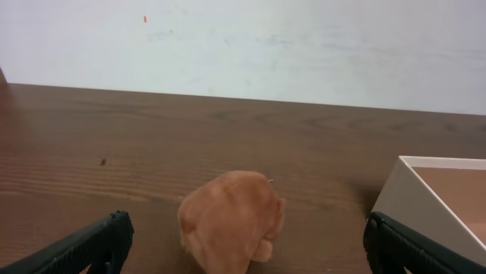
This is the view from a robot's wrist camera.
quick check: the plush toy left or right of the tool tip
Format: JSON
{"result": "left"}

find the forward offset of the plush toy from the fingertips along the tool axis
Give it in meters. Roughly is fine. Format: JSON
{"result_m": 0.09}

